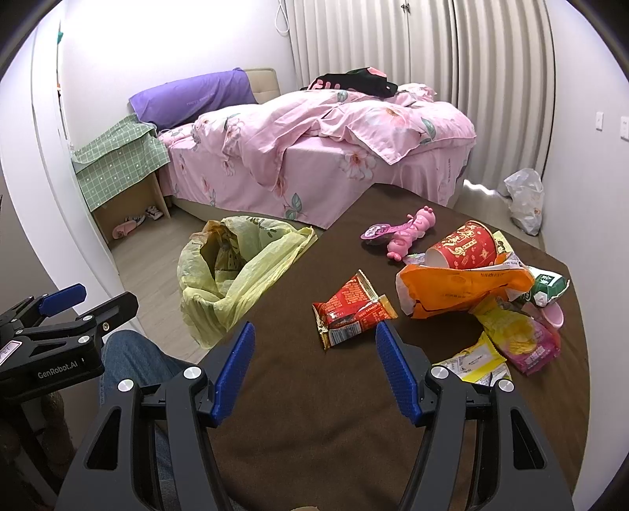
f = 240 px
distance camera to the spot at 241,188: 37.3 inches
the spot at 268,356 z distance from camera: 9.6 inches
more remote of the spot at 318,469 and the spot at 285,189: The spot at 285,189
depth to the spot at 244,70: 70.9 inches
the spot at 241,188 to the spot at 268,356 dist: 33.7 inches
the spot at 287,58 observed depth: 84.0 inches
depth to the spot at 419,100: 35.8 inches
